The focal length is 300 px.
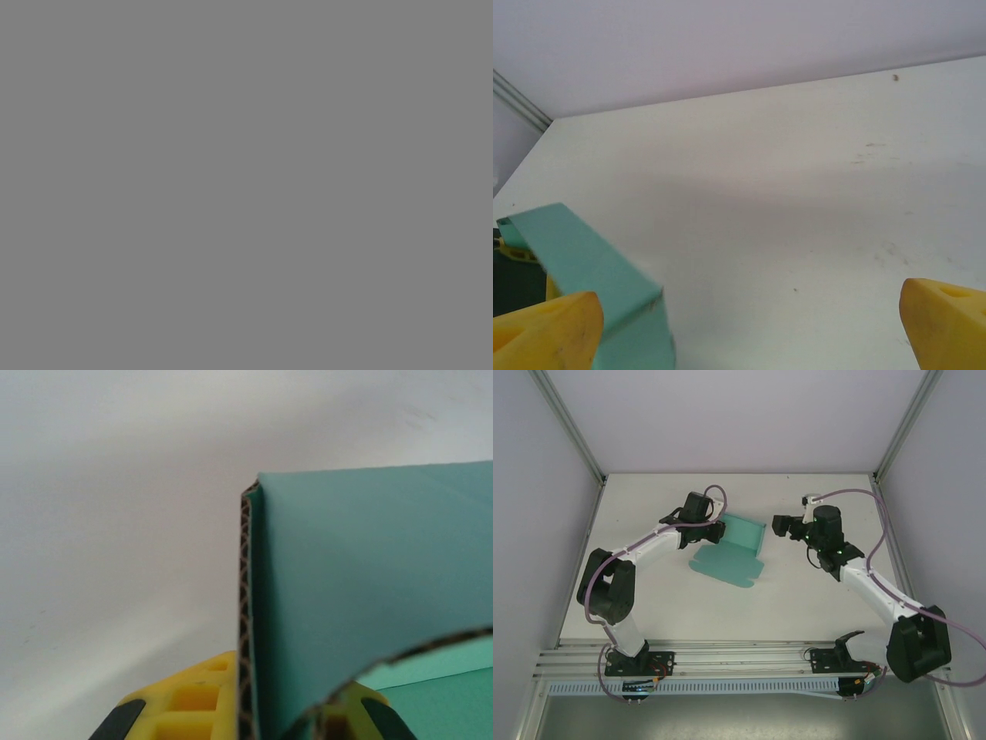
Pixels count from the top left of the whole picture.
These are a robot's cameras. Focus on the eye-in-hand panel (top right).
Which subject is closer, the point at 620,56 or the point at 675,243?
the point at 675,243

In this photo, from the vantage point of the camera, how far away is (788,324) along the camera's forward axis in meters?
0.283

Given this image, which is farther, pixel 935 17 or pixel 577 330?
pixel 935 17

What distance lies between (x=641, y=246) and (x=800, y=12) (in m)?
0.371

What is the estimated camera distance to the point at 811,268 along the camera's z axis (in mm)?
305

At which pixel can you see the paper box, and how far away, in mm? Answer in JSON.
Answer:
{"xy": [593, 270], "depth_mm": 158}

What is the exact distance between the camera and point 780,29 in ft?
1.354

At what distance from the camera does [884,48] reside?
1.327ft

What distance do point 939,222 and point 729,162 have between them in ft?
0.863

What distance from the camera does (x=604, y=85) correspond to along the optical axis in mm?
581

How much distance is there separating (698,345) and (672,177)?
0.241 m

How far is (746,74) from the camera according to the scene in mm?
486

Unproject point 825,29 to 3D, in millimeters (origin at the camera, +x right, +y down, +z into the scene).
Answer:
(113, -207, 400)

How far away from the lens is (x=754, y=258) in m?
0.334

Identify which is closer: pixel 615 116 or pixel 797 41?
pixel 797 41

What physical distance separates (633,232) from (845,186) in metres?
0.291

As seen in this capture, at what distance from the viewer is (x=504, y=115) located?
0.648 metres

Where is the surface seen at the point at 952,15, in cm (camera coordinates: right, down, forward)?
(25.2, -20.2, 35.6)
